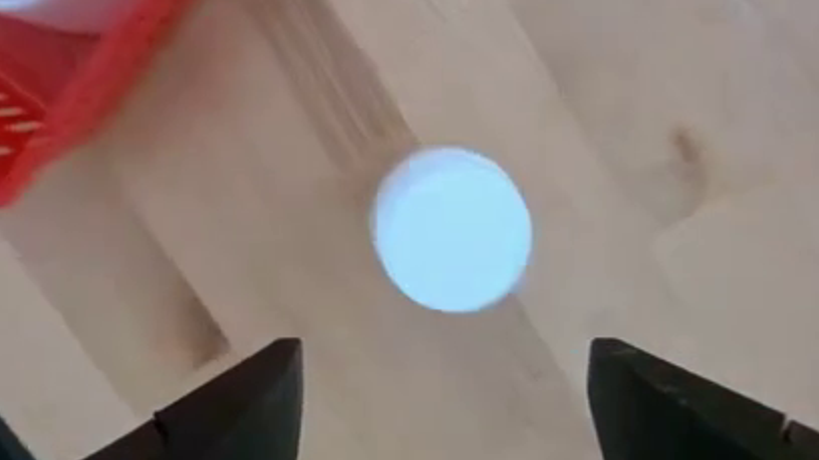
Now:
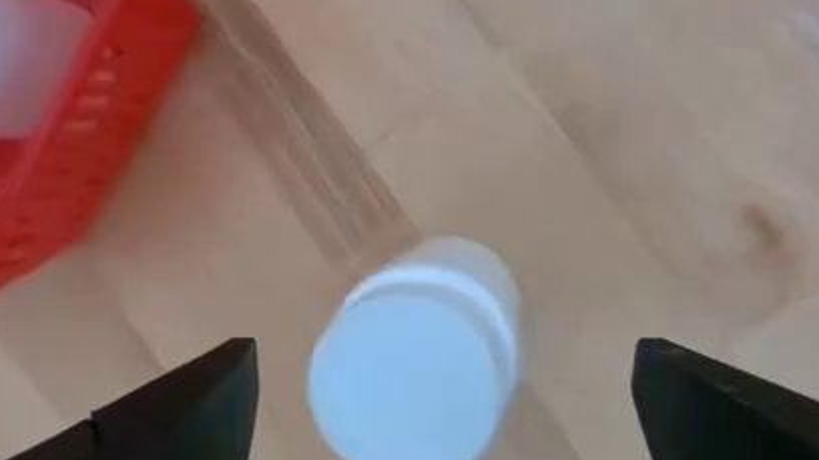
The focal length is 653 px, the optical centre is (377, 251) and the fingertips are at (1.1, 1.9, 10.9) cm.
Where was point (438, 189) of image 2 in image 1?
[437, 106]
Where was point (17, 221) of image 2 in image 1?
[85, 105]
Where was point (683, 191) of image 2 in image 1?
[630, 117]
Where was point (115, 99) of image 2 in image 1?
[160, 2]
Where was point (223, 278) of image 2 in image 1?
[236, 180]
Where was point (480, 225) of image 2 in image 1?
[474, 138]
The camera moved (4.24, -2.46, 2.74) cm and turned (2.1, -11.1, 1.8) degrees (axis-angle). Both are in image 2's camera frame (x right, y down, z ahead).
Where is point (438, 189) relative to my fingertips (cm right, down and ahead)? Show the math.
In image 1: (437, 106)
Lens distortion: small
Corrected for the turn = (437, 106) rotated by (-2.1, 11.1, -1.8) degrees = (563, 122)
Parallax in x = 563 - 438 = 125 px
Pixels from centre = 563 - 377 = 186 px
Depth = (focal length * move right - pixels from centre * move ahead) / parallax = (653 * 4.24 - 186 * 2.74) / 125 = (2768.72 - 509.64) / 125 = 2259.08 / 125 = 18.1 cm
Right of the camera = (x - centre x) * depth / focal length = (438 - 377) * 18.1 / 653 = 1.7 cm
Down from the camera = (y - centre y) * depth / focal length = (189 - 251) * 18.1 / 653 = -1.7 cm
From the fingertips = (right, down, depth) - fingertips = (1.7, -1.7, 18.1) - (1.1, 1.9, 10.9) = (0.6, -3.6, 7.2) cm
Would closing now pinch that exact spot? no
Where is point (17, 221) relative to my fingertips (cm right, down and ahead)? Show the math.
In image 1: (85, 105)
Lens distortion: small
Corrected for the turn = (85, 105) rotated by (-2.1, 11.1, -1.8) degrees = (224, 145)
Parallax in x = 224 - 17 = 207 px
Pixels from centre = 224 - 377 = -153 px
Depth = (focal length * move right - pixels from centre * move ahead) / parallax = (653 * 4.24 - (-153) * 2.74) / 207 = (2768.72 - (-419.22)) / 207 = 3187.94 / 207 = 15.4 cm
Right of the camera = (x - centre x) * depth / focal length = (17 - 377) * 15.4 / 653 = -8.5 cm
Down from the camera = (y - centre y) * depth / focal length = (221 - 251) * 15.4 / 653 = -0.7 cm
From the fingertips = (right, down, depth) - fingertips = (-8.5, -0.7, 15.4) - (1.1, 1.9, 10.9) = (-9.6, -2.6, 4.5) cm
Would closing now pinch that exact spot? no
